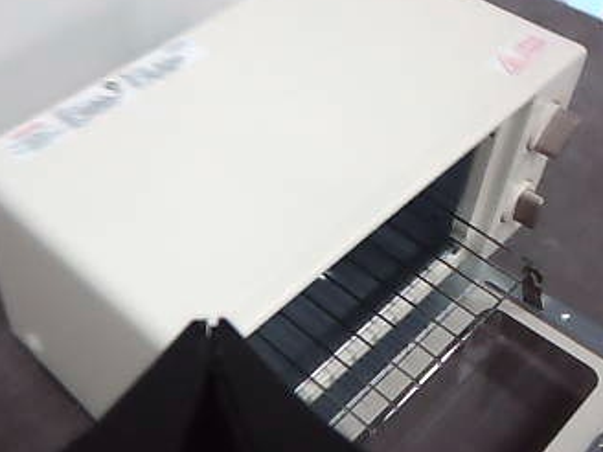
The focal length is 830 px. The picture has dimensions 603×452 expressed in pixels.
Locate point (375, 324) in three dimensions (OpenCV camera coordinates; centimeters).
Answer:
(5.2, 7.0, 60.9)

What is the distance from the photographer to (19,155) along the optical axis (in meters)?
0.470

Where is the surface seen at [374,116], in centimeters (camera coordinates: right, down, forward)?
(4.4, -6.7, 51.2)

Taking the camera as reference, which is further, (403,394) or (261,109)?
(403,394)

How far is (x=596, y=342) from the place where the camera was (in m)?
0.609

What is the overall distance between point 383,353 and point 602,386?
5.60 inches

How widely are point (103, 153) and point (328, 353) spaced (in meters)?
0.221

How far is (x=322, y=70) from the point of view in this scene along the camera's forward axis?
538mm

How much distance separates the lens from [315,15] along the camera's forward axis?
0.579m

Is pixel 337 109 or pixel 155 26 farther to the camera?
pixel 155 26

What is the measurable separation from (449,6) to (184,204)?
0.261 metres

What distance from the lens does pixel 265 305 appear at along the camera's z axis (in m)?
0.414

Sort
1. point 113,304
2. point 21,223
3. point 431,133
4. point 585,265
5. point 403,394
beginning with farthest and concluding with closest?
point 585,265, point 403,394, point 431,133, point 21,223, point 113,304

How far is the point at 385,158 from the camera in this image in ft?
1.600

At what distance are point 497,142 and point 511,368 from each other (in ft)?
0.590

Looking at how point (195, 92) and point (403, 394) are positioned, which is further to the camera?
point (403, 394)

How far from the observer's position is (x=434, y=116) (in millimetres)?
515

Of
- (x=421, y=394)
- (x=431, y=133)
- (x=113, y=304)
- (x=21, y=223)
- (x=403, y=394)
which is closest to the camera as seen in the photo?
(x=113, y=304)

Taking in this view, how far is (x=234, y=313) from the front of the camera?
40.9 centimetres

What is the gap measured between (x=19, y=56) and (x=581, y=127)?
1.741 ft

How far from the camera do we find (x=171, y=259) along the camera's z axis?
0.428 metres

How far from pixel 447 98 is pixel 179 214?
18.9 cm

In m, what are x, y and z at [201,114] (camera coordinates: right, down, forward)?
(-0.061, -0.068, 0.504)
